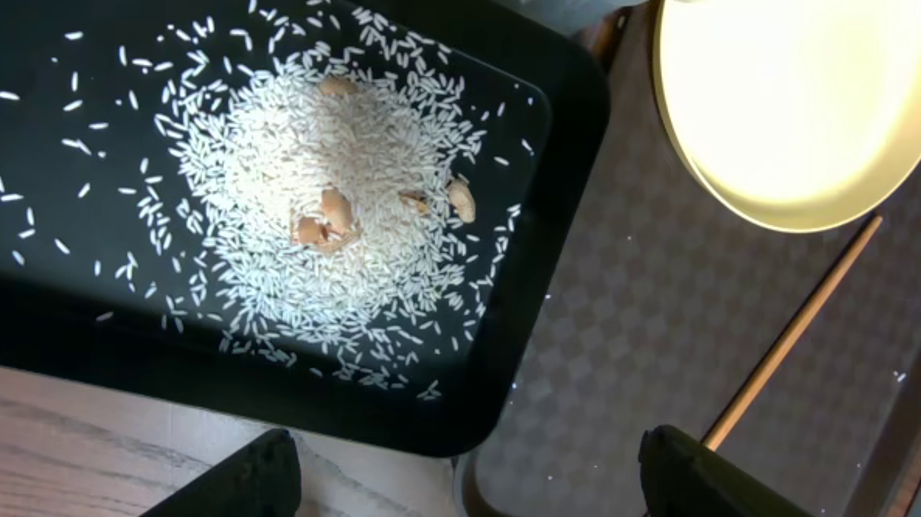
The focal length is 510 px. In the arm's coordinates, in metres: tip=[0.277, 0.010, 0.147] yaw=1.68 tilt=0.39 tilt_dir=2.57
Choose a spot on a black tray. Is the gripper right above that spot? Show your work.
Black tray: pixel (36, 305)
Going straight down, the gripper lands at: (384, 296)
Offset right in the image: about -0.146 m
Offset up in the image: about 0.001 m
Image right, in the arm's axes = (cos(yaw), sin(yaw)) = (cos(1.68), sin(1.68)) = (-0.109, 0.994)
Image up, in the arm's axes = (-sin(yaw), cos(yaw)) = (-0.994, -0.109)
Move = offset right * image right + offset up * image up = -0.146 * (-0.109, 0.994) + 0.001 * (-0.994, -0.109) = (0.015, -0.145) m
Goal = tip + move = (0.277, 0.010) + (0.015, -0.145) = (0.292, -0.135) m
Length of the move = sqrt(0.015^2 + (-0.145)^2) = 0.146 m
Lined up (within 0.02 m)? 0.146 >= 0.02, so no
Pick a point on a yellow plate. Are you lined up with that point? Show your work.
Yellow plate: pixel (806, 79)
Going straight down, the gripper lands at: (384, 296)
Offset right in the image: about 0.232 m
Offset up in the image: about 0.114 m
Image right, in the arm's axes = (cos(yaw), sin(yaw)) = (cos(1.68), sin(1.68)) = (-0.109, 0.994)
Image up, in the arm's axes = (-sin(yaw), cos(yaw)) = (-0.994, -0.109)
Move = offset right * image right + offset up * image up = 0.232 * (-0.109, 0.994) + 0.114 * (-0.994, -0.109) = (-0.139, 0.218) m
Goal = tip + move = (0.277, 0.010) + (-0.139, 0.218) = (0.138, 0.228) m
Length of the move = sqrt((-0.139)^2 + 0.218^2) = 0.259 m
Lined up (within 0.02 m)? 0.259 >= 0.02, so no
